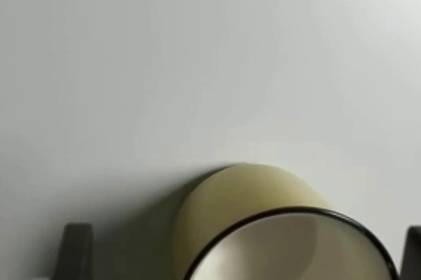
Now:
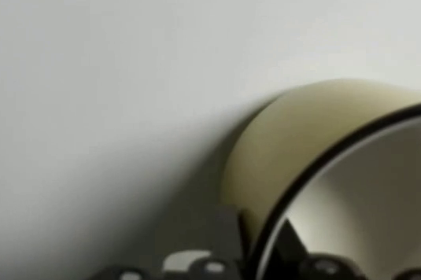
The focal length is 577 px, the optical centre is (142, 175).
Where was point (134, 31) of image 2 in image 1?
[185, 70]
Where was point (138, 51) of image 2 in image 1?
[183, 83]
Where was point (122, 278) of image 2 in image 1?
on the gripper
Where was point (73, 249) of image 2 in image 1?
[91, 205]
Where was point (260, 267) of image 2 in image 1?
on the gripper
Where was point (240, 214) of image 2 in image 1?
on the gripper
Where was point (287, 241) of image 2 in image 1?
on the gripper
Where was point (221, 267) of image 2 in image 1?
on the gripper
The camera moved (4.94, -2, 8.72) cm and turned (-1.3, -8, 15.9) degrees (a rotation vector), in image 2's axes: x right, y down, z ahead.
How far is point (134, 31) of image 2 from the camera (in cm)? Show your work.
Match in image 1: (185, 70)
Lens distortion: small
With the camera's turn undone = (185, 70) rotated by (1.3, 8, -15.9) degrees = (233, 35)
Parallax in x = 233 - 134 = 99 px
Pixels from centre = 233 - 142 = 91 px
Depth = (focal length * move right - pixels from centre * move ahead) / parallax = (577 * 4.94 - 91 * 8.72) / 99 = (2850.38 - 793.52) / 99 = 2056.86 / 99 = 20.8 cm
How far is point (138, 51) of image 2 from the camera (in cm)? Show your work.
Match in image 1: (183, 83)
Lens distortion: small
With the camera's turn undone = (183, 83) rotated by (1.3, 8, -15.9) degrees = (235, 49)
Parallax in x = 235 - 138 = 97 px
Pixels from centre = 235 - 142 = 93 px
Depth = (focal length * move right - pixels from centre * move ahead) / parallax = (577 * 4.94 - 93 * 8.72) / 97 = (2850.38 - 810.96) / 97 = 2039.42 / 97 = 21.0 cm
